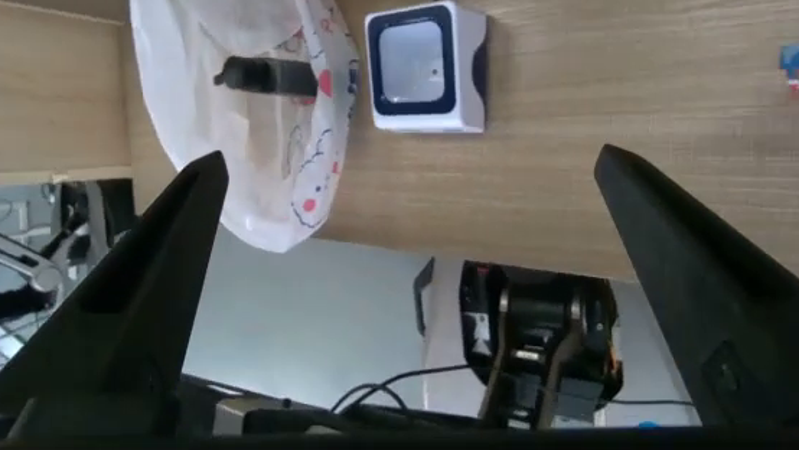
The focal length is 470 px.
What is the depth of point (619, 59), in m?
0.359
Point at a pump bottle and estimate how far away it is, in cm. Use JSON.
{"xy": [266, 75], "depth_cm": 47.4}
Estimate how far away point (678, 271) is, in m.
0.093
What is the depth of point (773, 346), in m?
0.070
